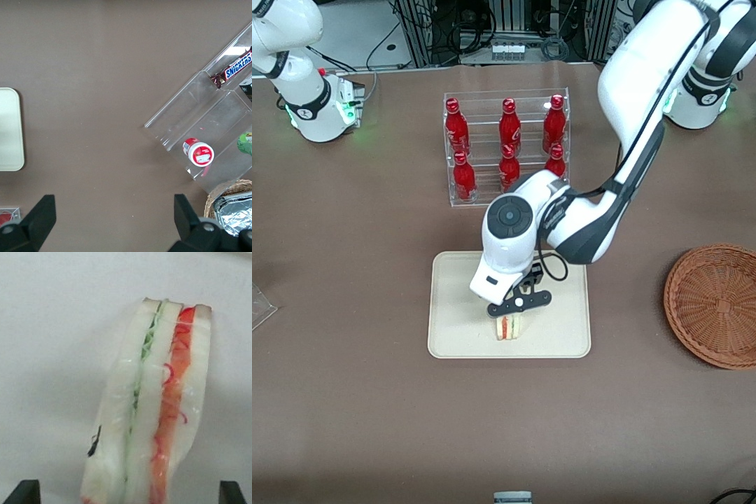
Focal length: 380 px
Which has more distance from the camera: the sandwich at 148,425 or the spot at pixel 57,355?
spot at pixel 57,355

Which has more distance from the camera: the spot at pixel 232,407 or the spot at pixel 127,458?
spot at pixel 232,407

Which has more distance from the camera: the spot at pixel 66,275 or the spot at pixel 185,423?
spot at pixel 66,275

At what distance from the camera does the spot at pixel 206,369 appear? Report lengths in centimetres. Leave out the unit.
23.0

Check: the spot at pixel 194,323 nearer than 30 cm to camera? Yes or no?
yes

